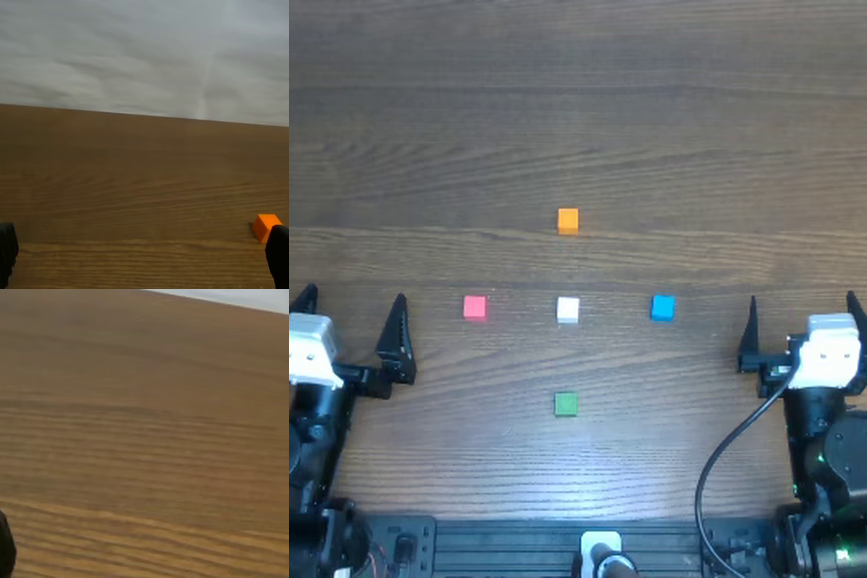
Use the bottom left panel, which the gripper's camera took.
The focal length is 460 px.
Prompt: Measure how far the surface at (66, 539) and the surface at (225, 364) are from each other.
Response: 26.1 centimeters

Prompt: Distance of the surface at (66, 539) from the lens?
Response: 30.0 centimeters

Prompt: How far away does the surface at (276, 362) sit from the point where this was shot?
Response: 48.8 centimeters

Prompt: From the camera, how far is the surface at (225, 364)?
Response: 47.7 centimeters

Prompt: So how far away from us is the surface at (281, 560) in this picture?
Response: 29.1 centimeters

Prompt: Estimate how far from the lens the surface at (84, 538) is.
Response: 30.0 centimeters

Prompt: What's the camera depth reading for the surface at (152, 405)?
Response: 41.2 centimeters

